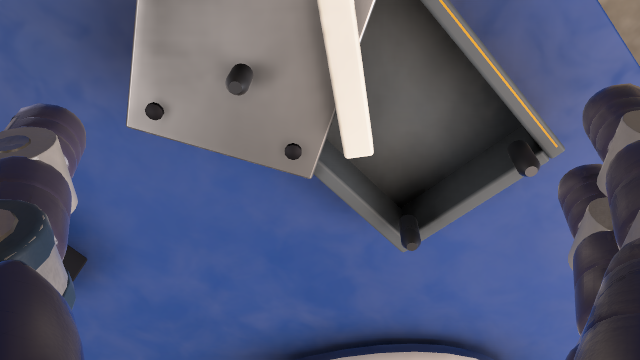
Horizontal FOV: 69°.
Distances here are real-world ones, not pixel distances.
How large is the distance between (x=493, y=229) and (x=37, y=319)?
13.25 inches

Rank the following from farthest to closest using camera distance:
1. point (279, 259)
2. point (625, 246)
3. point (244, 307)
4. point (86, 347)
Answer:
1. point (86, 347)
2. point (244, 307)
3. point (279, 259)
4. point (625, 246)

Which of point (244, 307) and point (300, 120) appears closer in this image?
point (300, 120)

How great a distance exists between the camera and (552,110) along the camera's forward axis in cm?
30.0

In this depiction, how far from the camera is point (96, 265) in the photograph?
1.302 feet

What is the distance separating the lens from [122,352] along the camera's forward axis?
462mm

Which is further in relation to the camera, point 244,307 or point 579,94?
point 244,307

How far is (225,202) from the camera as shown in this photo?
1.159 feet

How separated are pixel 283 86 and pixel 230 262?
190 millimetres

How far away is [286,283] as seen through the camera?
15.66 inches

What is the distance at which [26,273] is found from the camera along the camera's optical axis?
0.07m

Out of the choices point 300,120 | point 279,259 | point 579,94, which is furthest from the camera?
point 279,259

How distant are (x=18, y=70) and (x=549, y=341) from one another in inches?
18.57

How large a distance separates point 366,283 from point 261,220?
0.11 meters

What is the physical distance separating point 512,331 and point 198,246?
28.4 centimetres

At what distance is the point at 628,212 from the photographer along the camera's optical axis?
0.08 meters

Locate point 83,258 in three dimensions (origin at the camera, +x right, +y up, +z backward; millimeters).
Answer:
(-196, -65, -388)

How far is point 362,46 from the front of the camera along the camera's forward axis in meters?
0.28

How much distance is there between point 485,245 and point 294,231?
5.87 inches

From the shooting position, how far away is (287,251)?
0.38 m

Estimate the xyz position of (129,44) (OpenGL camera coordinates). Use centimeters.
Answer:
(-11.8, 8.4, -28.9)

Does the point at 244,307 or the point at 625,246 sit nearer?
the point at 625,246

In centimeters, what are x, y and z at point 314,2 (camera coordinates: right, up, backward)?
(-0.3, 8.5, -22.5)
